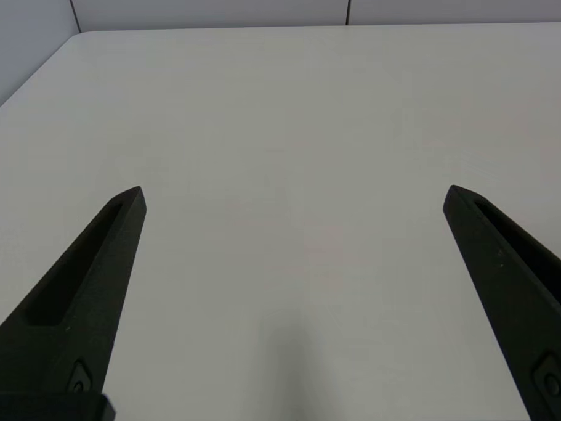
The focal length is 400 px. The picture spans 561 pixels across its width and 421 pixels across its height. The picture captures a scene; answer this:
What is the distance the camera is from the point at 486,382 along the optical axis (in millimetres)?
190

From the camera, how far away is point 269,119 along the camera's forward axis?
38.5 cm

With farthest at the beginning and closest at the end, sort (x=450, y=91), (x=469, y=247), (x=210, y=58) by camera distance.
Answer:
(x=210, y=58)
(x=450, y=91)
(x=469, y=247)

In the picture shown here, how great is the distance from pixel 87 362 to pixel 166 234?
0.20 meters

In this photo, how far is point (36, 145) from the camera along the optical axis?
35.3cm

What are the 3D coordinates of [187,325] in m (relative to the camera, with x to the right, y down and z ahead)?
(-0.051, 0.062, 0.214)

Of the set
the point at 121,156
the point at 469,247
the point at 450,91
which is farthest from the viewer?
the point at 450,91

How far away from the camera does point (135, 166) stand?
326 mm

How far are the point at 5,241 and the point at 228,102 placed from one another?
0.792 feet

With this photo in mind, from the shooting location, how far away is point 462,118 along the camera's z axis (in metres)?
0.39

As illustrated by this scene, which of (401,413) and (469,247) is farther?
(401,413)

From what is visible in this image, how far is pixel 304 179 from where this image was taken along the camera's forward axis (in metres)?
0.31

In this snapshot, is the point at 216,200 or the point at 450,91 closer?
the point at 216,200

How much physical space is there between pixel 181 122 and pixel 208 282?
7.90 inches

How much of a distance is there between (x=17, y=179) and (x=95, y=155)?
6.2 centimetres

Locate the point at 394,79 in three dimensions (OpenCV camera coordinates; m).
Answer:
(0.130, -0.150, 0.459)

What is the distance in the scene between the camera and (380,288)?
0.762ft

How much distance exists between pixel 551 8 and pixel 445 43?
208mm

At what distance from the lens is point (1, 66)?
1.418ft

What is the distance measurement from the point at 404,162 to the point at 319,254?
12.8 centimetres

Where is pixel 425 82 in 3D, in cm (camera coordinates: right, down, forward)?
(16.2, -14.3, 45.0)

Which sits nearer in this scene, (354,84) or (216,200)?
(216,200)

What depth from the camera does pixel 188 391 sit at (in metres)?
0.19
